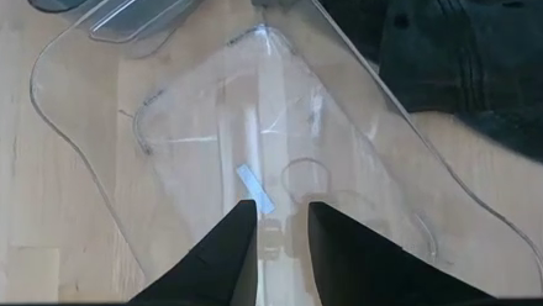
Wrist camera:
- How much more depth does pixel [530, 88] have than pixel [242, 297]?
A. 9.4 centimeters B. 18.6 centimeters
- B.
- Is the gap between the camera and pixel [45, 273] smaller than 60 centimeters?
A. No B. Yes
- B.
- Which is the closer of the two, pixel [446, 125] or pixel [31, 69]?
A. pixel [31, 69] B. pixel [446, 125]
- B.
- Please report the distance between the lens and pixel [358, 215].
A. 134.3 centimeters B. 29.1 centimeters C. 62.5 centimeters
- B.
